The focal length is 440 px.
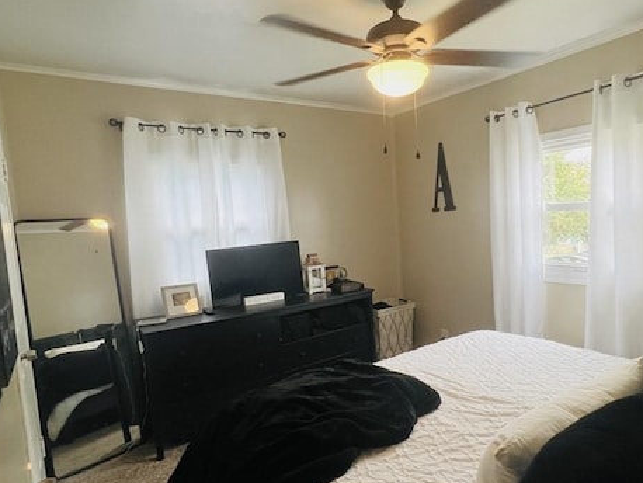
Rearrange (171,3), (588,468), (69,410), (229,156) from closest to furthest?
(588,468) < (171,3) < (69,410) < (229,156)

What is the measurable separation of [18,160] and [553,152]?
12.0ft

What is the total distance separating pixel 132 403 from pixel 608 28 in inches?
156

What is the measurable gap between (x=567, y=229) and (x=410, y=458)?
94.2 inches

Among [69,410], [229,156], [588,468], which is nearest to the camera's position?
[588,468]

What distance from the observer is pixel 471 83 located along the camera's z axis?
11.8ft

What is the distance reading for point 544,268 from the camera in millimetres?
3181

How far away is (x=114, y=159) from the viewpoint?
3.29 meters

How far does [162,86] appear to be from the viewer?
3.44m

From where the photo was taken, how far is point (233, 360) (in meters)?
3.11

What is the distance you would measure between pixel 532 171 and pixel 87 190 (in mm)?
3169

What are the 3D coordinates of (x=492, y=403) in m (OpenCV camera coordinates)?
(0.73, 0.69, 1.78)

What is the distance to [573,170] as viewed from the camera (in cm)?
303

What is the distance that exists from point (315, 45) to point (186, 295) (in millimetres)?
1951

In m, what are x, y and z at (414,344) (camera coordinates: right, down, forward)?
(0.97, 1.06, 4.39)

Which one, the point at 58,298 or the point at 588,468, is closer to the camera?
the point at 588,468

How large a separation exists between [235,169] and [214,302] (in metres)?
1.09

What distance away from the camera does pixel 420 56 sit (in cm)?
199

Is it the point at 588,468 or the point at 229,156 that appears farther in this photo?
the point at 229,156

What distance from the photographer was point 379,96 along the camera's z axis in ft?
13.1

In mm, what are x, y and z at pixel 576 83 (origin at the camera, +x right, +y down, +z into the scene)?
(1771, -1095, 2899)

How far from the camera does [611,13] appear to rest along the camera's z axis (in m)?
2.36
